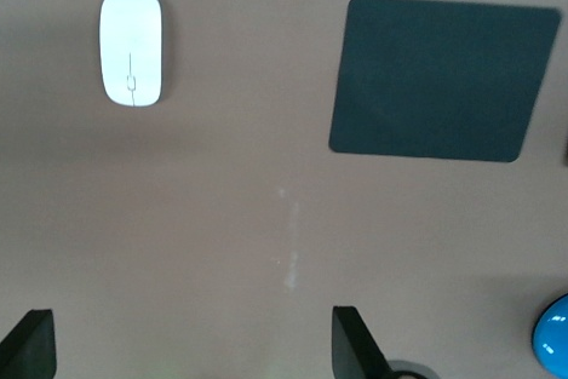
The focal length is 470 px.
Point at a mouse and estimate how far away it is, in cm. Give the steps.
Location: (131, 12)
Edge pixels: (101, 47), (161, 47)
Size in pixels = 161 - 101 = 60 px
Real size ≈ 5.7 cm
Depth = focal length · real size / size in pixels = 470 · 5.7 / 60 = 44.6 cm
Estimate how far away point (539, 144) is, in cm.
49.3
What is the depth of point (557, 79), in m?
0.47
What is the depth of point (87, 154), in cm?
50.1
